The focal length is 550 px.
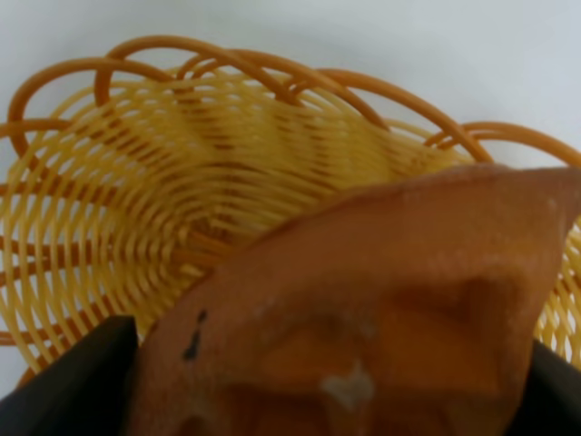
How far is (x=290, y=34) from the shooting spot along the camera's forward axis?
186 mm

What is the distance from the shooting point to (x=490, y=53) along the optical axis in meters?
0.17

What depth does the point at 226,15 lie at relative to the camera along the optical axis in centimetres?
19.0

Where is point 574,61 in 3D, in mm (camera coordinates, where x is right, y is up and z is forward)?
(89, 50, 172)

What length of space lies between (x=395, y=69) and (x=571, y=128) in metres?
0.06

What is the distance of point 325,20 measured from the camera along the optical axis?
18.5 centimetres

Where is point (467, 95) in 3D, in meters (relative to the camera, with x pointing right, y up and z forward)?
(0.057, 0.040, 0.177)

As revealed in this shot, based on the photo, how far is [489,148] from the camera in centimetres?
17.9

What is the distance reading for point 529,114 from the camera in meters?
0.17

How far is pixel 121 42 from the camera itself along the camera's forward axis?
19.4cm

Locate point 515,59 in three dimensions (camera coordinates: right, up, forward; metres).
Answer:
(0.072, 0.051, 0.174)

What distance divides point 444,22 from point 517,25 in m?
0.02

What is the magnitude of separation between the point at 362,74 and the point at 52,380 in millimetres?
132

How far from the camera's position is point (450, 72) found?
17.7 cm

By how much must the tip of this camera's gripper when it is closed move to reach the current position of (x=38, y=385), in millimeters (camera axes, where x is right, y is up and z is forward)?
(-49, 1, -21)

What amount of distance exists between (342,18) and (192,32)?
5.2 centimetres

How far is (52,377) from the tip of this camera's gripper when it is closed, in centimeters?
5.1

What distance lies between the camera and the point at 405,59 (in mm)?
180

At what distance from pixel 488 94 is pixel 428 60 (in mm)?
22

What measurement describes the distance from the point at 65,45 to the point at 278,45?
0.252ft
